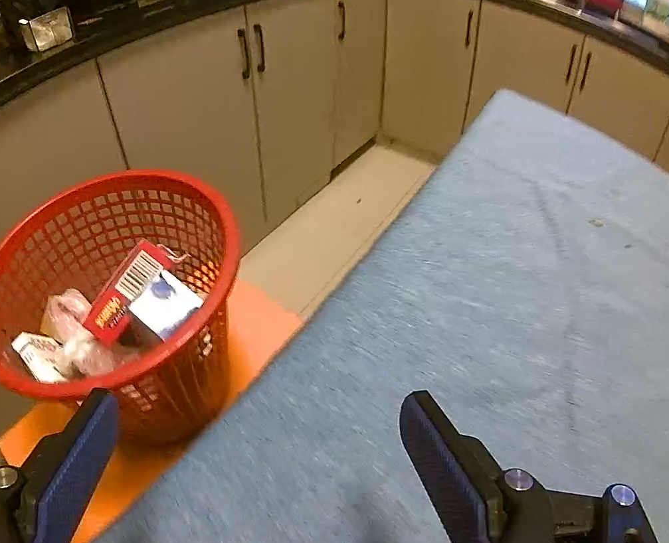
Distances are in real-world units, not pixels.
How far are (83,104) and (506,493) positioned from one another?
754 mm

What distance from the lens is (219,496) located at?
151mm

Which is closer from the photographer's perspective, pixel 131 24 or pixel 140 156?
pixel 131 24

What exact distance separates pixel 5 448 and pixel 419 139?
1.67 meters

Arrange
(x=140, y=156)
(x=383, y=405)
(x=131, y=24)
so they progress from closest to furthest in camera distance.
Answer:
1. (x=383, y=405)
2. (x=131, y=24)
3. (x=140, y=156)

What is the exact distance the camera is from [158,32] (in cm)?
62.0

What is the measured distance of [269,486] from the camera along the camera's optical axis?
6.18 inches

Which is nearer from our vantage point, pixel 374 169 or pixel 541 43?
pixel 541 43

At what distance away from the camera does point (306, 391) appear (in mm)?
191

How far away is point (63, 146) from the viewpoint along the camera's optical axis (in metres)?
0.56

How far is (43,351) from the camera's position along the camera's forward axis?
0.24 meters

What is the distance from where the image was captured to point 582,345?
0.22m

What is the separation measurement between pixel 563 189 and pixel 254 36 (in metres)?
0.80

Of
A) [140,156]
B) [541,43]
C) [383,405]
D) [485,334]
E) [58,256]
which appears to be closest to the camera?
[383,405]

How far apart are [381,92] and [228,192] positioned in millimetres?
875

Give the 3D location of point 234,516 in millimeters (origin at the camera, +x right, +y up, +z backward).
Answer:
(-38, -104, -146)

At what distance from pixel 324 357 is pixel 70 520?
151 millimetres

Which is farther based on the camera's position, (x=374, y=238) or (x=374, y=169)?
(x=374, y=169)

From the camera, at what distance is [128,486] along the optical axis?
0.29 metres

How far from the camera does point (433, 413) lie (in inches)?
3.99

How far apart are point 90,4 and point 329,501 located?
1001 mm

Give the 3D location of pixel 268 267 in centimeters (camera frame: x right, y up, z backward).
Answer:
(-20.3, 1.1, -123.6)

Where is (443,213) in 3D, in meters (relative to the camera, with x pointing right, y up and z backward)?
(0.081, 0.042, -0.292)
